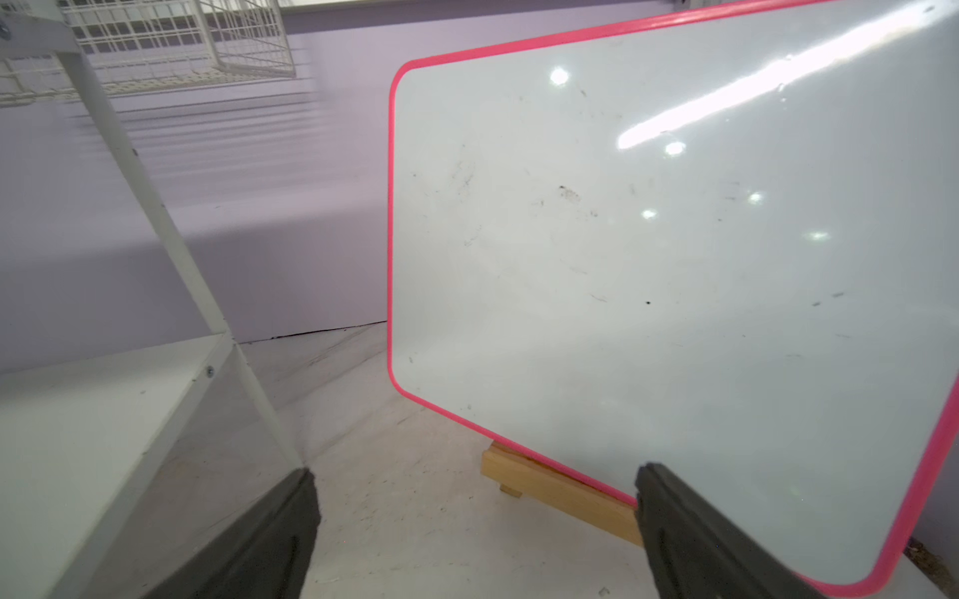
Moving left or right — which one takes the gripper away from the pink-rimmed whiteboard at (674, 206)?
left
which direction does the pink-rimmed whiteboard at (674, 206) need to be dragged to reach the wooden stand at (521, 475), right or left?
left
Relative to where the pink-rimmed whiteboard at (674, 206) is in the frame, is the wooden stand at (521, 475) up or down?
down
